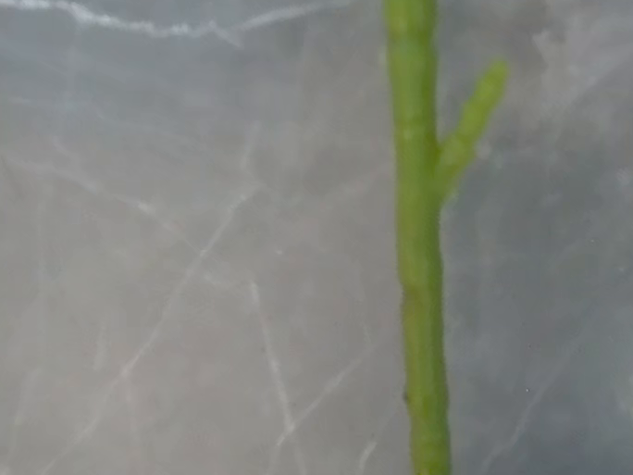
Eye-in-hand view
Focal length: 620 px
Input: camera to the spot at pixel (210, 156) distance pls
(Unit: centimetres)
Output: 9.9 cm
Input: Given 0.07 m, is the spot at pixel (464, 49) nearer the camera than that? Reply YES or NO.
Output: NO
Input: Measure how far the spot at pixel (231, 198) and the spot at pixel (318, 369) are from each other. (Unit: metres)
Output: 0.027 m
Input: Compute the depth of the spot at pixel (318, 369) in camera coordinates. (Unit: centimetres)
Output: 9.5 cm
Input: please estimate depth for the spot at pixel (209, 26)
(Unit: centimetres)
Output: 9.8 cm
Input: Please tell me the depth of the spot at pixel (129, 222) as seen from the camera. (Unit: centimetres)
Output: 10.5 cm
